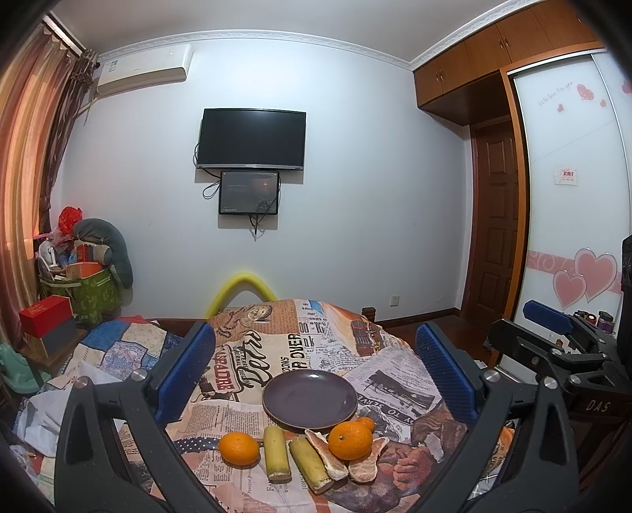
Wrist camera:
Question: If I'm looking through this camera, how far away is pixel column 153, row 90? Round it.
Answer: Roughly 48 in

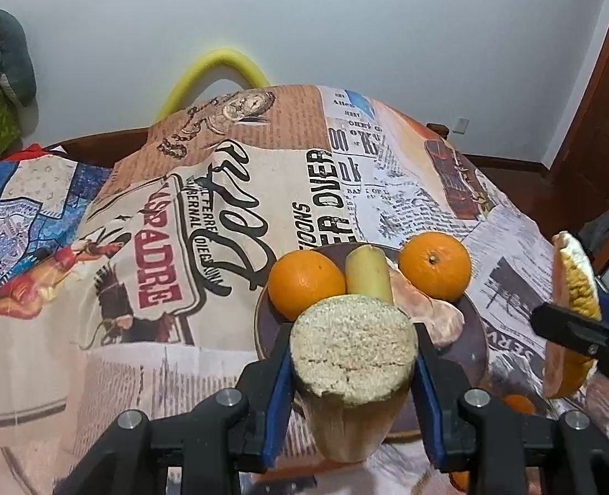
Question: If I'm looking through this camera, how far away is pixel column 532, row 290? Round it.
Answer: Roughly 13 in

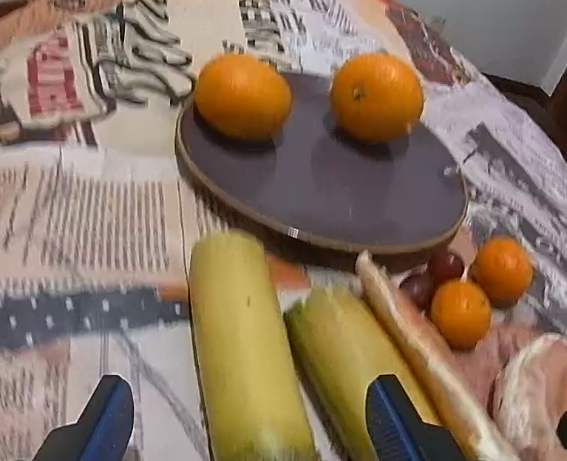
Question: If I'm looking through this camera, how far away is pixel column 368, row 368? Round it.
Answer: Roughly 6 in

